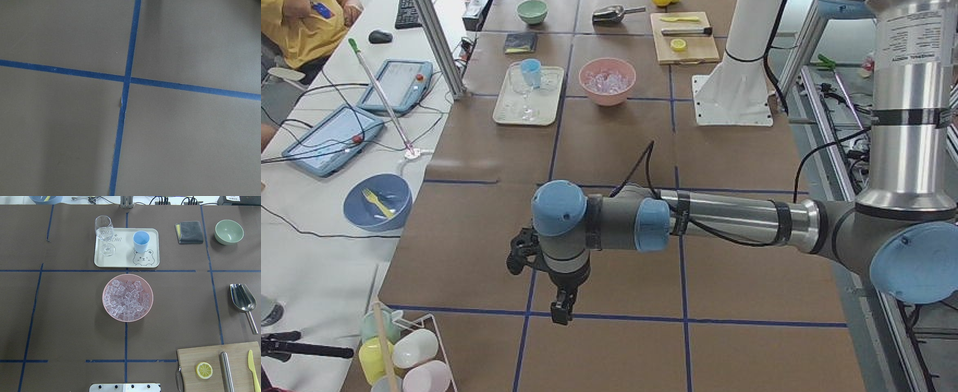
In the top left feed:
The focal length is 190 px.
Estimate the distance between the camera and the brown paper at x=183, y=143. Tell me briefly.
The brown paper at x=183, y=143 sits 31.4 cm from the camera.

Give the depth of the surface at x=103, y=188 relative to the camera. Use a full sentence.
Along the camera's viewing axis, the surface at x=103, y=188 is 31.1 cm out.

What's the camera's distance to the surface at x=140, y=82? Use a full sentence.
The camera is separated from the surface at x=140, y=82 by 31.1 cm.

